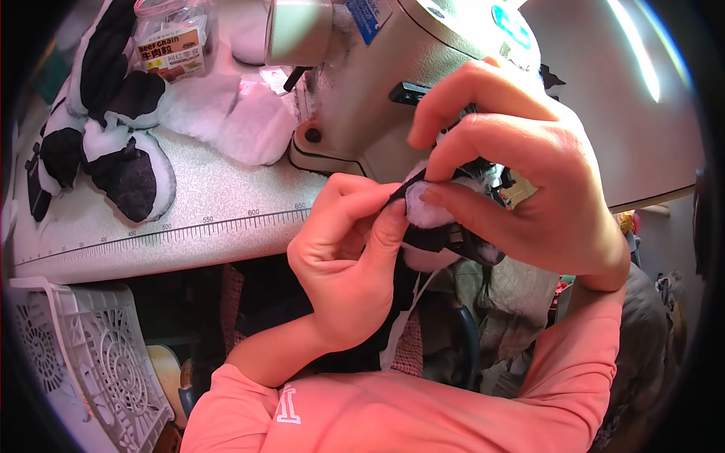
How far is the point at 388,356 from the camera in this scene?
0.306m

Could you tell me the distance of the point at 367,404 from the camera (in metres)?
0.182

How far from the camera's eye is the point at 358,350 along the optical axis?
29.3cm

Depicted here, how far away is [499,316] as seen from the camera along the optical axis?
423 millimetres

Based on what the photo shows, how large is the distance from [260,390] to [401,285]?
9.20 inches

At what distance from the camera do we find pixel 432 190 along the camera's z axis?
109 millimetres

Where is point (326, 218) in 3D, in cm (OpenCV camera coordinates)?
(-1.7, -0.2, 12.4)

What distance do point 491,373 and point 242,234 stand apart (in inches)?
31.18

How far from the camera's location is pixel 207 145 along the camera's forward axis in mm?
196

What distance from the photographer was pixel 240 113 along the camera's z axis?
20.6 cm

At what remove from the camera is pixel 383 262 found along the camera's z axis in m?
0.124

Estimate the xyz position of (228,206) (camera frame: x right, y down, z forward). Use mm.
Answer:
(-132, -15, 211)

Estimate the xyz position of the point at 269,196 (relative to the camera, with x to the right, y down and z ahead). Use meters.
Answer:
(-0.093, -0.026, 0.229)

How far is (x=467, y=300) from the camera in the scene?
1.466 ft
